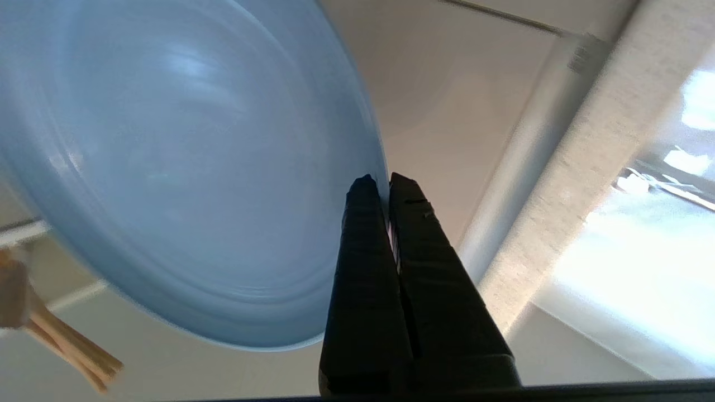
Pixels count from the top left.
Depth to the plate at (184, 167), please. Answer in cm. roughly 19.5cm
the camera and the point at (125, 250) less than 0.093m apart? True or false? false
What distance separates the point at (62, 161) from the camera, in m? roughly 0.191m
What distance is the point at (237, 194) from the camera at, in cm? roughly 18.8cm
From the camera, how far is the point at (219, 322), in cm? roughly 19.8cm
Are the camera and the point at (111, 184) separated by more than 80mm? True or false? true
